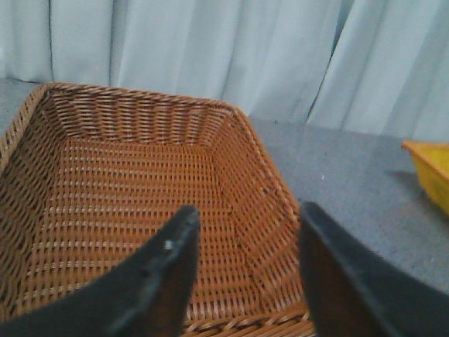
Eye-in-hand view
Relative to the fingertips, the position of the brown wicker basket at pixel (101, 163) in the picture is higher.
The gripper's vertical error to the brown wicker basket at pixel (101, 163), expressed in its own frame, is 9.5 cm down.
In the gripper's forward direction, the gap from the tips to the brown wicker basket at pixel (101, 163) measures 28.1 cm.
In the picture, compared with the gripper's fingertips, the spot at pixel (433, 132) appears higher.
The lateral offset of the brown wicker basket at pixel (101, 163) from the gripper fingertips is 15.3 cm to the left.
